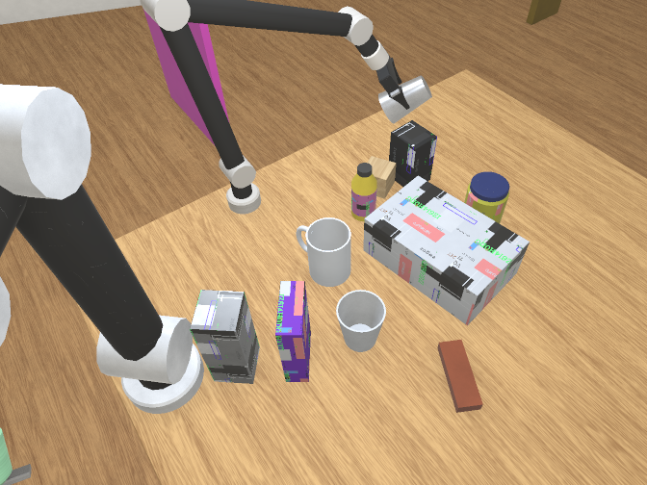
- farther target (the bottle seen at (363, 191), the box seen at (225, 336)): the bottle
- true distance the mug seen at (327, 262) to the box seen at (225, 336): 0.262 m
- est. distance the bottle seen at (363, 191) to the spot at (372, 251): 0.122 m
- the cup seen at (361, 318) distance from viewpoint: 0.944 m
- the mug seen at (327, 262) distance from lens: 0.955 m
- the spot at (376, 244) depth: 1.017 m
